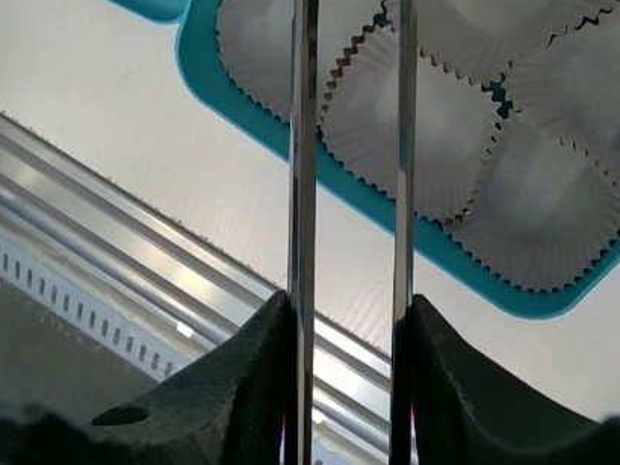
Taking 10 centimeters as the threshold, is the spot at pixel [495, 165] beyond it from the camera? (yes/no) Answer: yes
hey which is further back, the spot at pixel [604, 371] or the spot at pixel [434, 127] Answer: the spot at pixel [604, 371]
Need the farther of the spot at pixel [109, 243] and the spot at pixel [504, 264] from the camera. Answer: the spot at pixel [109, 243]
